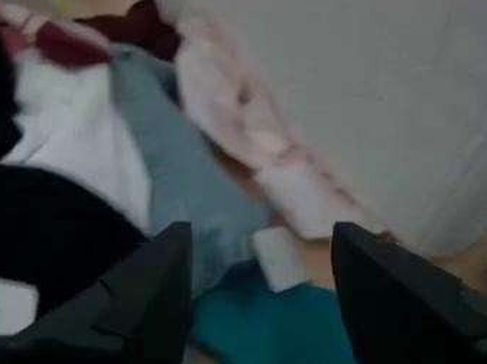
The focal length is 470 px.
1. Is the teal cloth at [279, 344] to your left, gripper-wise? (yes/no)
no
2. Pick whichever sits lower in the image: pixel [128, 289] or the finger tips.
pixel [128, 289]
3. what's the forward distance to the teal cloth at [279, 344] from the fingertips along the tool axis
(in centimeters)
roughly 10.2 centimeters
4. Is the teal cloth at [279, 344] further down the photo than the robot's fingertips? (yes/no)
yes
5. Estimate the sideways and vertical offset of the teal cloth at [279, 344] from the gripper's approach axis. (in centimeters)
2.2 centimeters to the right / 12.3 centimeters down
